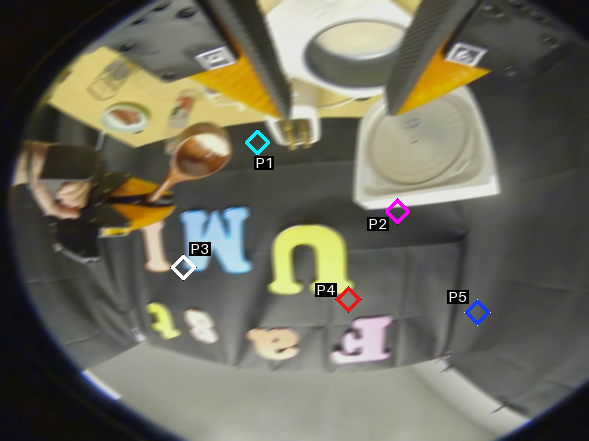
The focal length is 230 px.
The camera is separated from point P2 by 85.3 centimetres.
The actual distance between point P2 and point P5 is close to 68.7 centimetres.
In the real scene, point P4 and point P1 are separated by 93.1 centimetres, point to point.
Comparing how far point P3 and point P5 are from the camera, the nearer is point P5.
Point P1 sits 98.1 centimetres from the camera.
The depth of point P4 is 92.4 centimetres.
